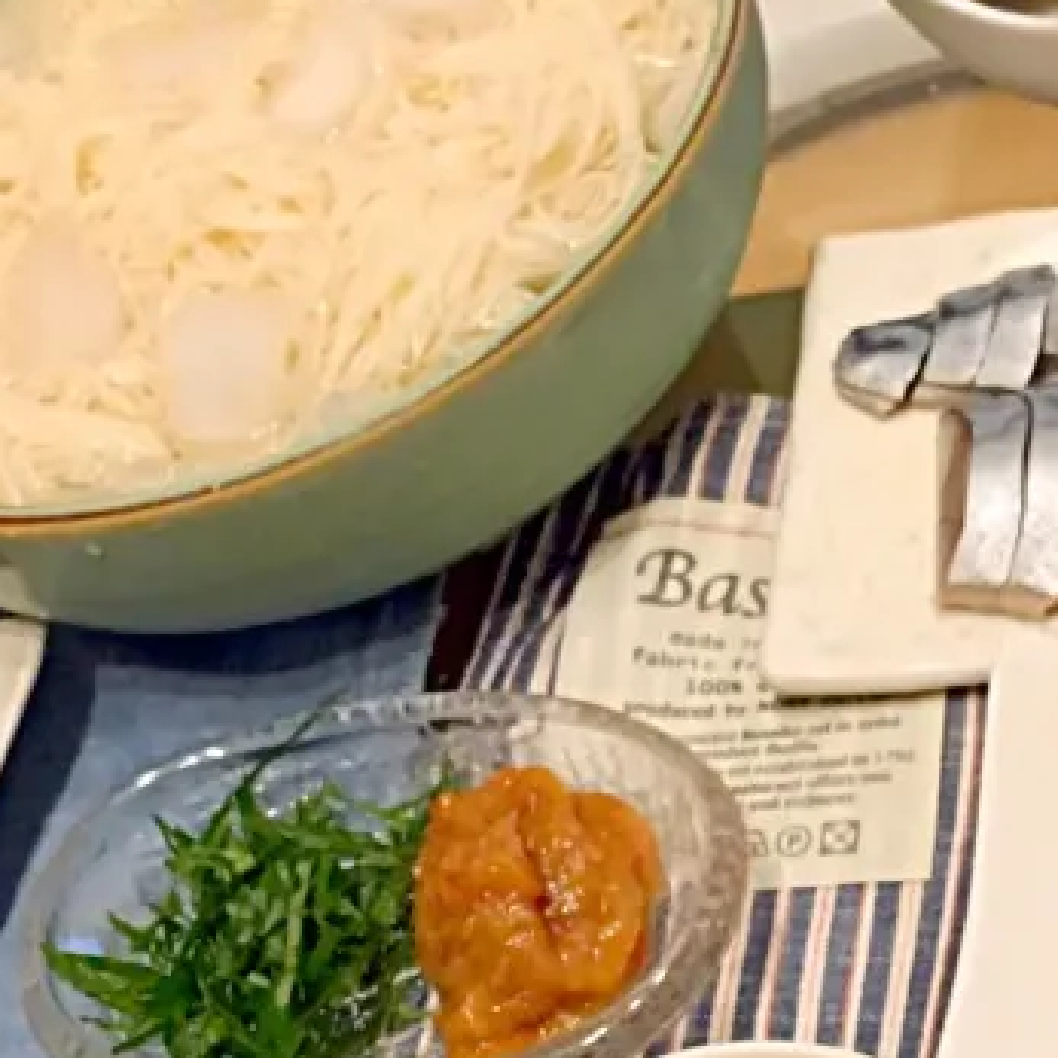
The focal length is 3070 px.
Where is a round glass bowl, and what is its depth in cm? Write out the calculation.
Location: (394, 775)
Edges: (28, 971), (742, 849)
Apparent size = √((742 - 28)² + (971 - 849)²) = 724 px
Real size ≈ 11.2 cm
Distance = focal length · real size / apparent size = 3070 · 11.2 / 724 = 47.5 cm
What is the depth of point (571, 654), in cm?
50.0
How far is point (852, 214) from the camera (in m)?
0.52
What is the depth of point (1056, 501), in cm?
47.9
